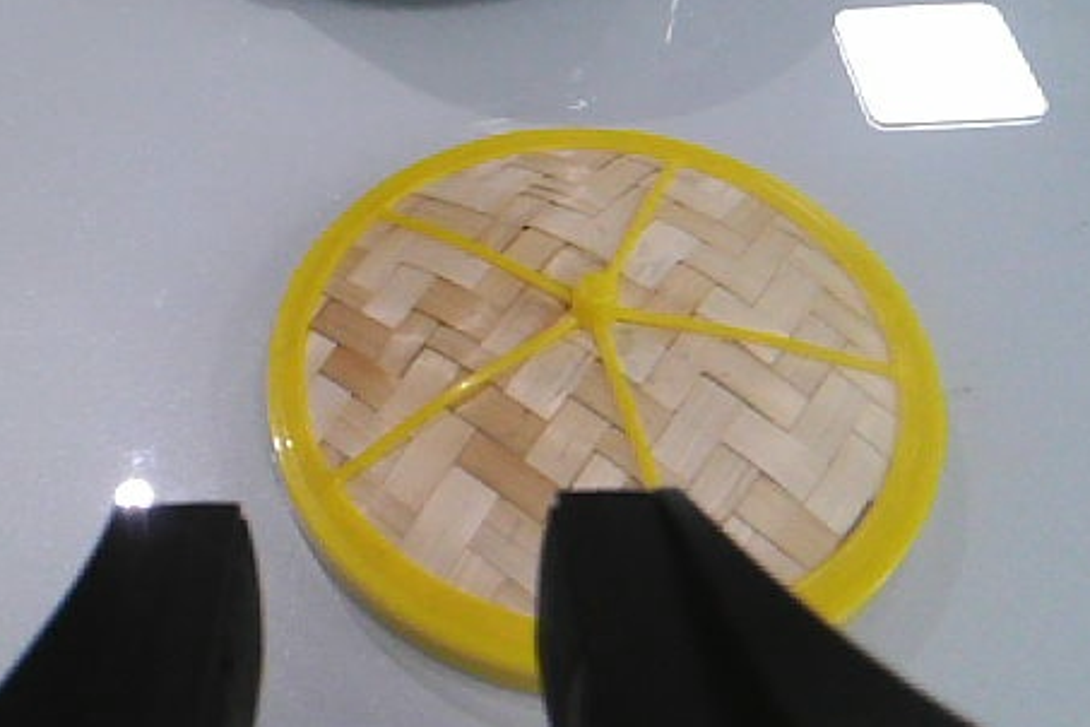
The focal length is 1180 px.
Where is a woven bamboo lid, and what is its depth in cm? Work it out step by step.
Position in the image: (542, 314)
Edge pixels: (279, 463), (918, 323)
Span in pixels = √((918 - 279)² + (463 - 323)²) = 654 px
Real span ≈ 21.9 cm
Depth = focal length · real span / span in pixels = 1180 · 21.9 / 654 = 39.5 cm
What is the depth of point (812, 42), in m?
0.53
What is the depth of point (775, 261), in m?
0.41
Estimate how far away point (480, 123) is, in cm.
50.4
